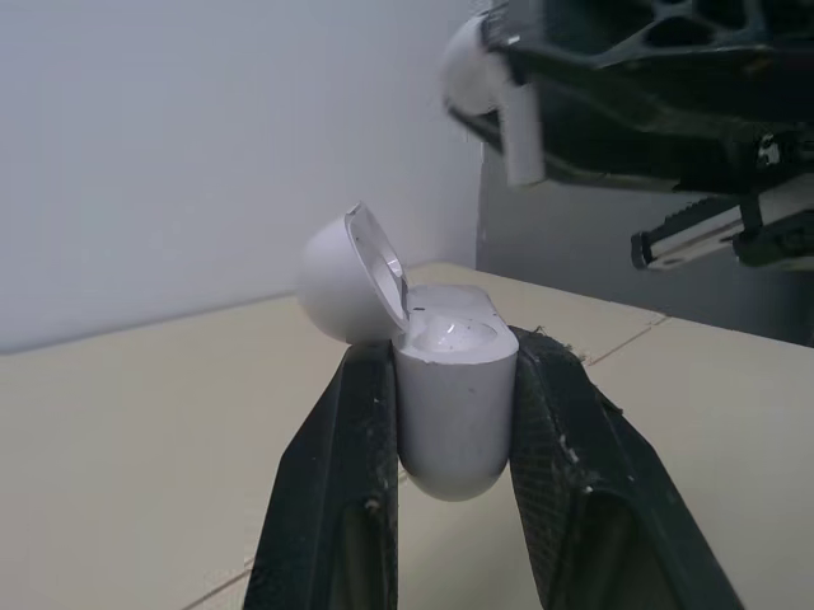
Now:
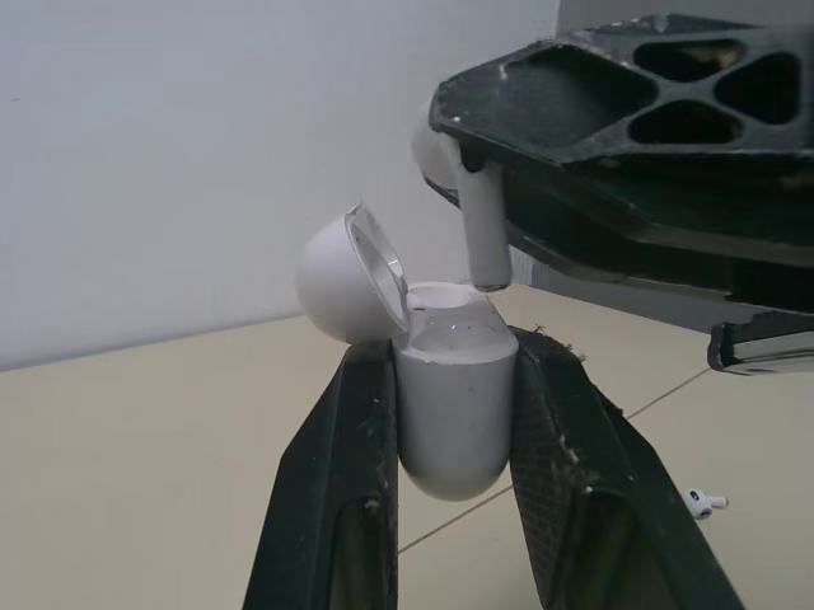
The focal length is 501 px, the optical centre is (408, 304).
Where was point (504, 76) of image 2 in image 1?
moved
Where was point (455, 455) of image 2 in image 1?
moved
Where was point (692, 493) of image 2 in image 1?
hidden
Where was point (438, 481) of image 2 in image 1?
on the gripper
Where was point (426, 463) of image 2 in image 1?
on the gripper
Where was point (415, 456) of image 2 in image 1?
on the gripper
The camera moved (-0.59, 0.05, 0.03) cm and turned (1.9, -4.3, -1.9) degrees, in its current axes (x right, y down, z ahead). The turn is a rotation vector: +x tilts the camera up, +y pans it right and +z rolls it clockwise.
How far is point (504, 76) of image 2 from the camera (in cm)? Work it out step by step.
In image 1: it moved, so can't triangulate
Estimated depth ≈ 6.4 cm
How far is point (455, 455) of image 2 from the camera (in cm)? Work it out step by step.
In image 1: it moved, so can't triangulate
Estimated depth ≈ 7.8 cm
